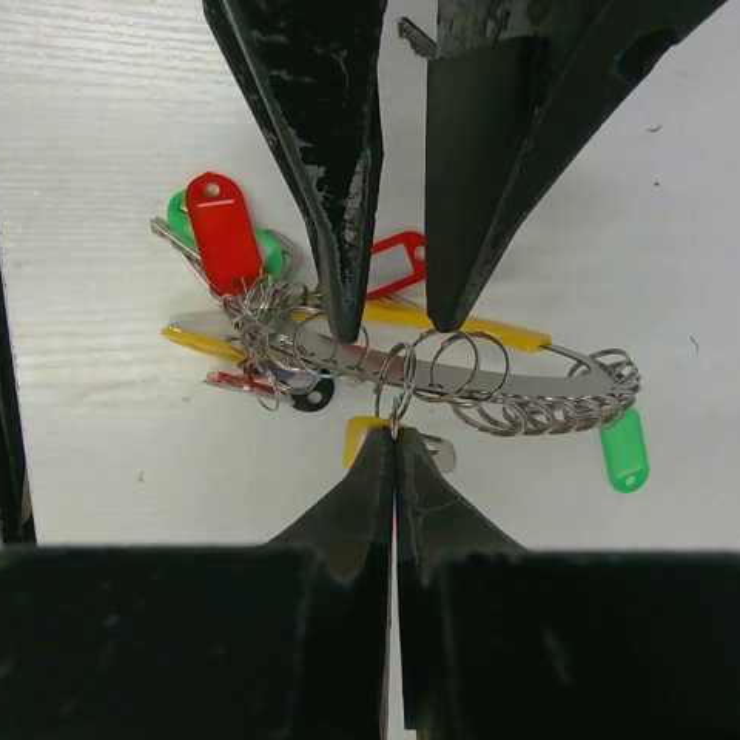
Operator: To swap the places of the green-tagged key at <625, 450> and the red tag at <213, 199>, which way in the image must the green-tagged key at <625, 450> move, right or left? Answer in JSON.
Robot: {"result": "left"}
Operator: If the two vertical halves of the frame changed places, would the red tag at <213, 199> be found to the right of the centre line? Answer in JSON.
Robot: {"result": "yes"}
